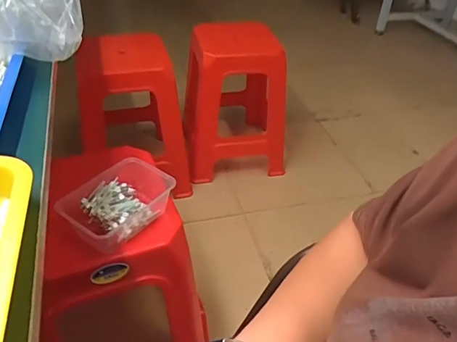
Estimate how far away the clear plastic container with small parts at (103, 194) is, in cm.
69.1
